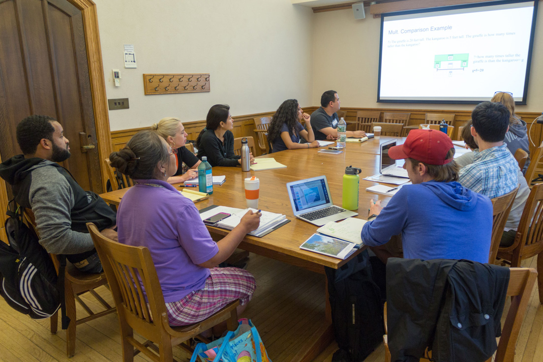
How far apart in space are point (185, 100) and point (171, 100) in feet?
0.67

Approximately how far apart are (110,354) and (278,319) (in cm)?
94

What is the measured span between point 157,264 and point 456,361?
3.45 feet

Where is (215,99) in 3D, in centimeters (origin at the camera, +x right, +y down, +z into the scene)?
(-73, -106, 489)

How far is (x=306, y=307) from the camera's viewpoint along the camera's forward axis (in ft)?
7.89

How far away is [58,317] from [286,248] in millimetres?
1610

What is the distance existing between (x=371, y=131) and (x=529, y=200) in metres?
4.01

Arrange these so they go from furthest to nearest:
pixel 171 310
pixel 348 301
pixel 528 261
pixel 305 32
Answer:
pixel 305 32, pixel 528 261, pixel 348 301, pixel 171 310

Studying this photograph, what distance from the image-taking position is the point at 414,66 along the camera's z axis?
5883mm

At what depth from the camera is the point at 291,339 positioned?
2.09 metres

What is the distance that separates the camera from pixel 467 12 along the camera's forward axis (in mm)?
5340

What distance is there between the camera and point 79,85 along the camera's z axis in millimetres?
3477

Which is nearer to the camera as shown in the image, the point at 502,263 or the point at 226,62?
the point at 502,263

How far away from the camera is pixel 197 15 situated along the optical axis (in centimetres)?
449

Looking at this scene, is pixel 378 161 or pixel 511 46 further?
pixel 511 46

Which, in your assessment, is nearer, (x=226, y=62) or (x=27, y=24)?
(x=27, y=24)

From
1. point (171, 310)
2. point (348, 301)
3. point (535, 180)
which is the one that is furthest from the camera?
point (535, 180)

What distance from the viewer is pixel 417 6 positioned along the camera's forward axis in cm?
561

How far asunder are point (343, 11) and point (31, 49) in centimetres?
485

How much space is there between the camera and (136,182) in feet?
4.77

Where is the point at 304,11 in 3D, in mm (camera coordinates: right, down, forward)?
(550, -2848, 6336)

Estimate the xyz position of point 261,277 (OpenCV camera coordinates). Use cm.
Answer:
(-7, 71, 277)

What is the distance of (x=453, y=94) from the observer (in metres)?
5.67
